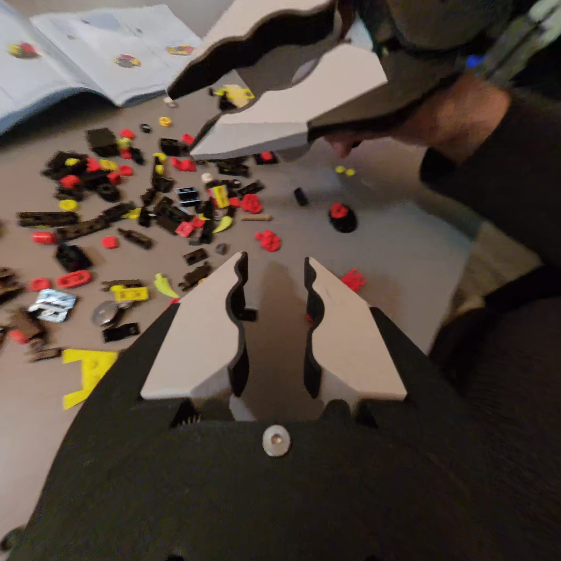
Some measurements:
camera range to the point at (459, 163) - 192 millimeters
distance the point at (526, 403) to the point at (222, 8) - 497 millimeters
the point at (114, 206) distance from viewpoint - 165 millimeters
